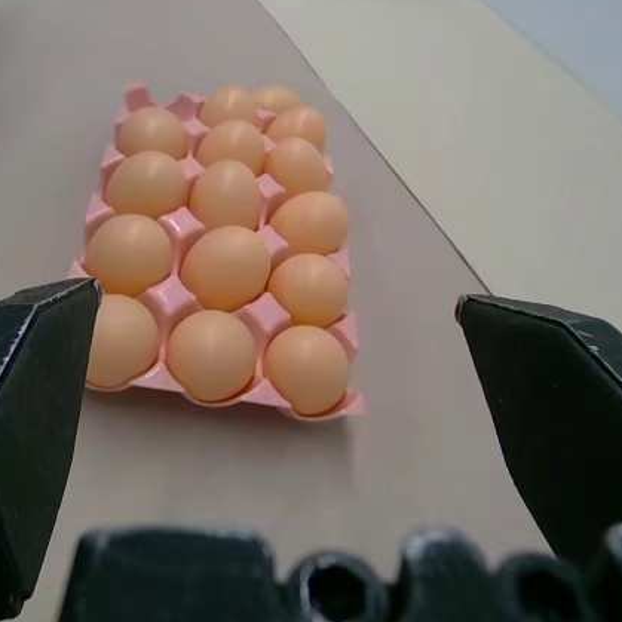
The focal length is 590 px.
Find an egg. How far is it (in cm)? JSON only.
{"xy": [211, 349], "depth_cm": 24.1}
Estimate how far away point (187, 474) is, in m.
0.243
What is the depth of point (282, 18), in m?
0.612
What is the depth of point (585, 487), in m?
0.069
